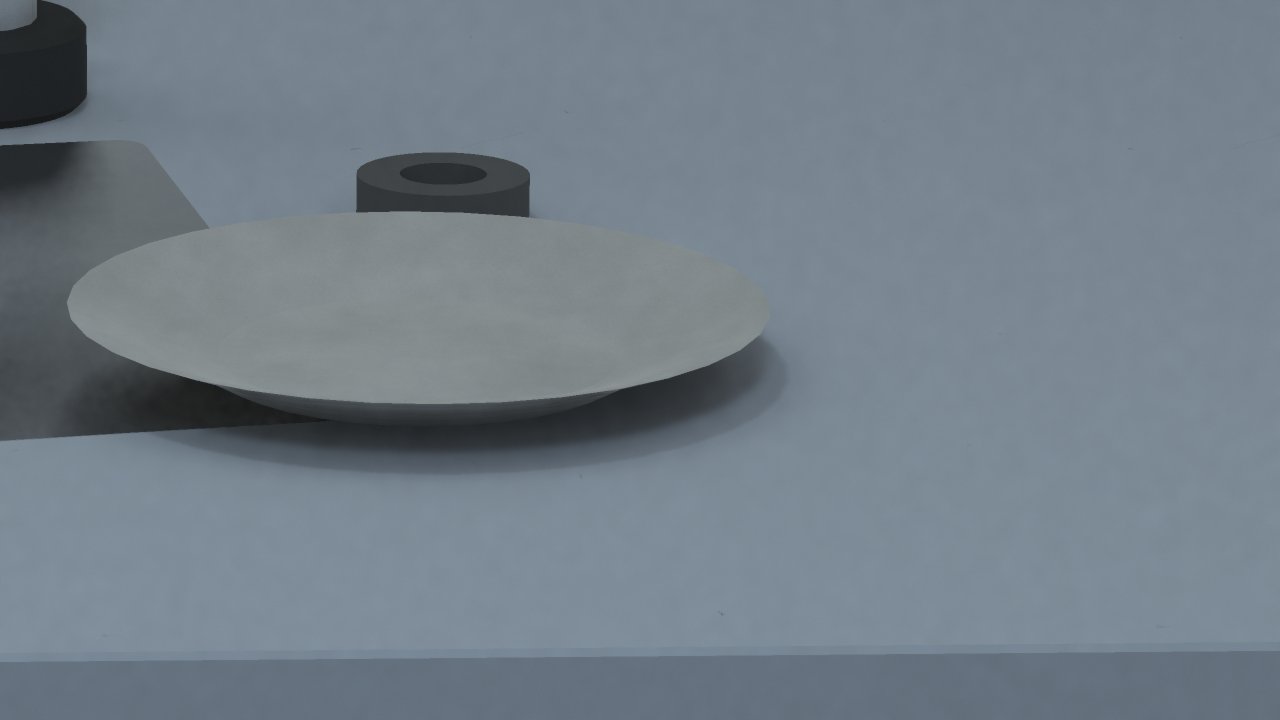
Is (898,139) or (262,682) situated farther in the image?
(898,139)

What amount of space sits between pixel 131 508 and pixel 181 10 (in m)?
0.687

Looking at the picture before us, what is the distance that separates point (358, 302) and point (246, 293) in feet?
0.128

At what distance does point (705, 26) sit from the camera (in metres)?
2.276

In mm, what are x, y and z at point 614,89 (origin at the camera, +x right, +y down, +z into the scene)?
(-10, -110, 2163)

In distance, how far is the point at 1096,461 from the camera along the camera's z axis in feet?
5.558

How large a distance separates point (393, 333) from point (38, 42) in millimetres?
334

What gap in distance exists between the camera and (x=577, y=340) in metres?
1.798

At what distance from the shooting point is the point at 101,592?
155.1 cm

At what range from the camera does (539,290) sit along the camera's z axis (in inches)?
72.55

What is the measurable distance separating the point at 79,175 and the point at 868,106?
1.093 feet

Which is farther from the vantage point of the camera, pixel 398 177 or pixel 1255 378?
pixel 398 177

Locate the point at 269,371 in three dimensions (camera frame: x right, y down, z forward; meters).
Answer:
(-0.122, 0.004, 1.755)

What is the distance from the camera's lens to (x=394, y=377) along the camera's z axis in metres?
1.751

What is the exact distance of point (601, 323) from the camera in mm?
1814

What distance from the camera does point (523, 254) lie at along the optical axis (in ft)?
6.109
